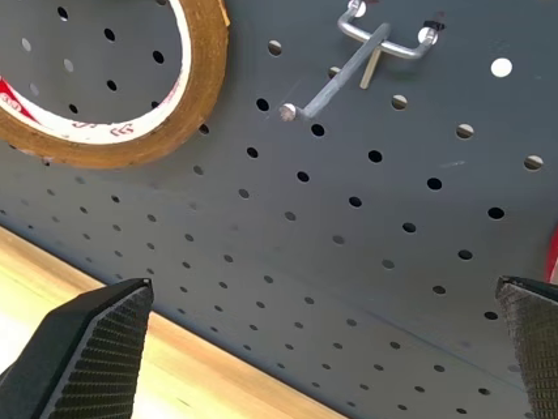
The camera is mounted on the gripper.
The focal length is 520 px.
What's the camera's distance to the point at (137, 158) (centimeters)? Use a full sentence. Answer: From where the picture was taken, the point at (137, 158) is about 21.8 cm away.
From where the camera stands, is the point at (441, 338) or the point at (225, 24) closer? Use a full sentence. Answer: Between the point at (441, 338) and the point at (225, 24), the one closer to the camera is the point at (225, 24).
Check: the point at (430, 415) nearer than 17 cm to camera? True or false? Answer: False
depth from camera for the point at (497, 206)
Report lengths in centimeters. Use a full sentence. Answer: From where the picture was taken, the point at (497, 206) is about 18.3 cm away.
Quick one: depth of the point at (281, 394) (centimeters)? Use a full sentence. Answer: From the viewpoint of this photo, the point at (281, 394) is 31.9 cm away.
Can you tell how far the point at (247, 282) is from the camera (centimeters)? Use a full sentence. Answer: Seen from the camera, the point at (247, 282) lies at a depth of 27.6 cm.
